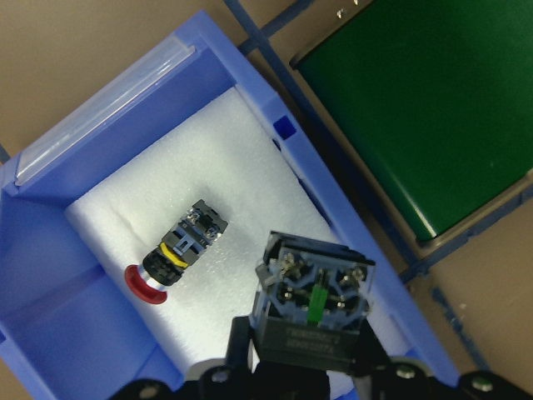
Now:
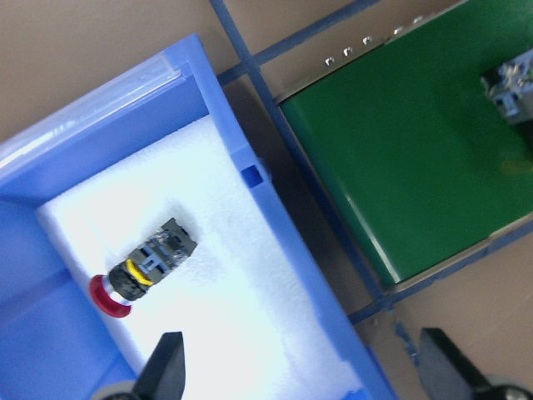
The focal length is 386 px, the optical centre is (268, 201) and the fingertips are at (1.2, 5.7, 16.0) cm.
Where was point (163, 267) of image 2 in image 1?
[197, 248]
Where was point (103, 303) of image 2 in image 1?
[140, 291]
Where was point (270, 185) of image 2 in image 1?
[304, 135]
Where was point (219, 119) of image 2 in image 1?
[243, 80]
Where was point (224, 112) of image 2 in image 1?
[248, 72]
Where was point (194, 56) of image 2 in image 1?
[206, 29]
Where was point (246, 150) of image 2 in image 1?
[276, 101]
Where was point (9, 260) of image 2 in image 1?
[45, 258]
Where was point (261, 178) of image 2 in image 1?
[293, 129]
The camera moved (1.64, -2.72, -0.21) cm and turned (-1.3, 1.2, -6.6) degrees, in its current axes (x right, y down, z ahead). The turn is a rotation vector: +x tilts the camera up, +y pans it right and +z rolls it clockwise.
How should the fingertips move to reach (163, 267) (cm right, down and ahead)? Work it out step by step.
In image 1: (197, 248)
Lens distortion: small
Corrected for the turn = (197, 248) rotated by (1.3, -1.2, 6.6) degrees = (184, 230)
Parallax in y = 230 − 267 = -37 px
Pixels from centre = 230 − 201 = 29 px
Depth = (focal length × move down − pixels from centre × move ahead) / parallax = (386 × (-2.72) − 29 × (-0.21)) / (-37) = (-1049.92 − (-6.09)) / (-37) = -1043.83 / (-37) = 28.2 cm
Right of the camera = (x − centre x) × depth / focal length = (163 − 268) × 28.2 / 386 = -7.7 cm
Down from the camera = (y − centre y) × depth / focal length = (267 − 201) × 28.2 / 386 = 4.8 cm
From the fingertips = (right, down, depth) − fingertips = (-7.7, 4.8, 28.2) − (1.2, 5.7, 16.0) = (-8.9, -0.9, 12.2) cm
Between the fingers? no
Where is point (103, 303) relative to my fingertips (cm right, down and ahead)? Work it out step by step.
In image 1: (140, 291)
Lens distortion: small
Corrected for the turn = (140, 291) rotated by (1.3, -1.2, 6.6) degrees = (123, 267)
Parallax in y = 267 − 303 = -36 px
Pixels from centre = 267 − 201 = 66 px
Depth = (focal length × move down − pixels from centre × move ahead) / parallax = (386 × (-2.72) − 66 × (-0.21)) / (-36) = (-1049.92 − (-13.86)) / (-36) = -1036.06 / (-36) = 28.8 cm
Right of the camera = (x − centre x) × depth / focal length = (103 − 268) × 28.8 / 386 = -12.3 cm
Down from the camera = (y − centre y) × depth / focal length = (303 − 201) × 28.8 / 386 = 7.6 cm
From the fingertips = (right, down, depth) − fingertips = (-12.3, 7.6, 28.8) − (1.2, 5.7, 16.0) = (-13.5, 1.9, 12.8) cm
Between the fingers? no
